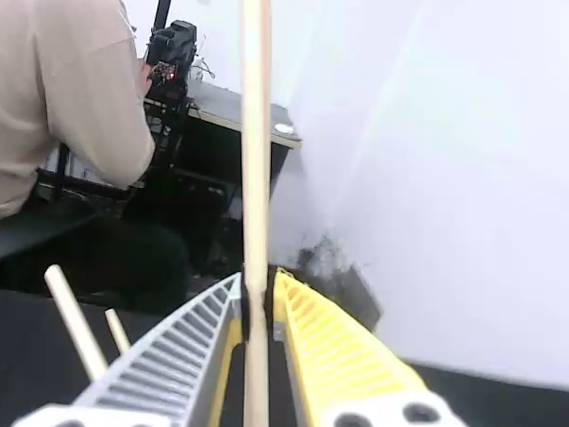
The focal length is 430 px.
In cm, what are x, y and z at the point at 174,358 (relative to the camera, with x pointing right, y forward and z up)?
(-2.4, 9.3, -3.1)

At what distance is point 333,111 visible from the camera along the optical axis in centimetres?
167.9

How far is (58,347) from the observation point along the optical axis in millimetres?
397

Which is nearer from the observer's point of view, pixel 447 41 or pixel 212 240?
pixel 447 41

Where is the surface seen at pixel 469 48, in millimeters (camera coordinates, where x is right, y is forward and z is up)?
(526, 1227, 469)

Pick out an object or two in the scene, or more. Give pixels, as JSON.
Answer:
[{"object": "wooden chopstick", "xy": [257, 127]}, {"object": "light sleeve", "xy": [61, 89]}]

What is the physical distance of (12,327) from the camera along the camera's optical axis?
398 mm

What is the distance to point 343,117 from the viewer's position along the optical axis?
1.672 metres

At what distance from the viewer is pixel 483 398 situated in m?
0.547

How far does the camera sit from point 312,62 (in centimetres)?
164.8

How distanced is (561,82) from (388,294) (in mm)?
721

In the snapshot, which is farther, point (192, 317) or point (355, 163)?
point (355, 163)

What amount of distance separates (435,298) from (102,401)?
115.5 cm

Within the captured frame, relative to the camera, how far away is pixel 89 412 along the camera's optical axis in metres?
0.074

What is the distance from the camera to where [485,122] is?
3.647 ft

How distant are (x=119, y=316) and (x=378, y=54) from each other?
141.3 centimetres

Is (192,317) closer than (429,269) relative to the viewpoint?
Yes

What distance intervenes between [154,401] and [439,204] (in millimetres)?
1215
